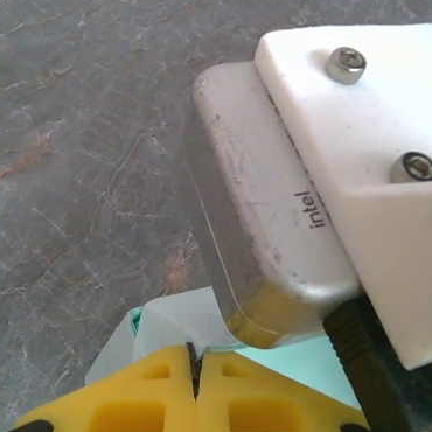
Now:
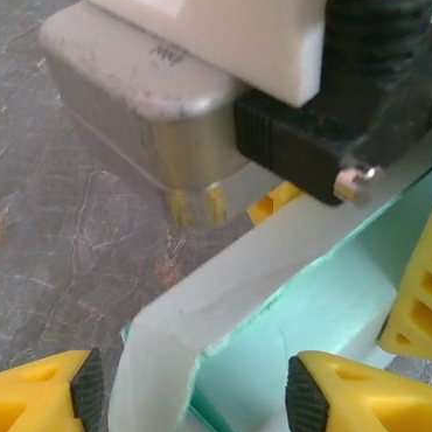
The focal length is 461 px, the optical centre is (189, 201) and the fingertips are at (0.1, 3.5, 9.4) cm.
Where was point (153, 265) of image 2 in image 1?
[165, 256]
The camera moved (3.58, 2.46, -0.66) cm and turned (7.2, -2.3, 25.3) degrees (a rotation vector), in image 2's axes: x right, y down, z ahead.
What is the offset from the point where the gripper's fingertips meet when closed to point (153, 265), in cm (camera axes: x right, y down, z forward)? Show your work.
In image 1: (165, 256)
Lens distortion: small
With the camera's turn undone = (165, 256) rotated by (-7.2, 2.3, -25.3) degrees = (222, 315)
Parallax in x = 222 - 153 = 69 px
Pixels from centre = 222 - 189 = 33 px
Depth = (focal length × move right - pixels from centre × move ahead) / parallax = (461 × 3.58 - 33 × (-0.66)) / 69 = (1650.38 - (-21.78)) / 69 = 1672.16 / 69 = 24.2 cm
Right of the camera = (x - centre x) × depth / focal length = (153 - 189) × 24.2 / 461 = -1.9 cm
Down from the camera = (y - centre y) × depth / focal length = (265 - 201) × 24.2 / 461 = 3.4 cm
From the fingertips = (right, down, depth) - fingertips = (-1.9, 3.4, 24.2) - (0.1, 3.5, 9.4) = (-2.0, -0.1, 14.8) cm
If I closed now, would that point be between the fingertips? no
